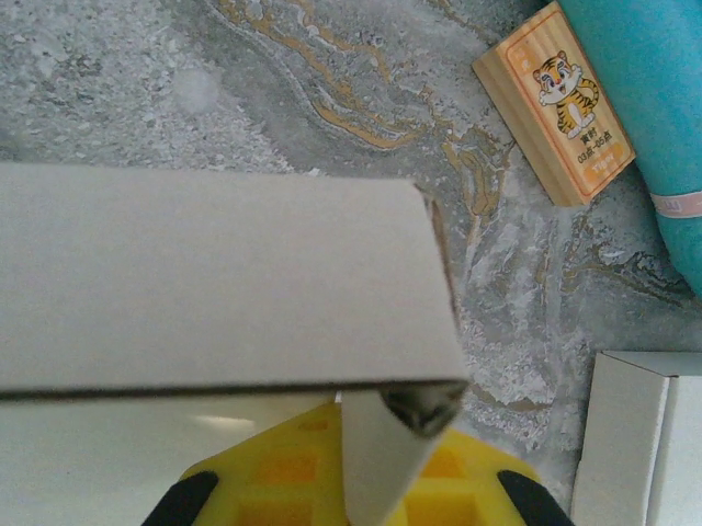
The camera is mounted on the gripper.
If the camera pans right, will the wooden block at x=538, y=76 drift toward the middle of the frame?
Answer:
yes
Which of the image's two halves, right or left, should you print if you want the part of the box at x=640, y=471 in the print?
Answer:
right
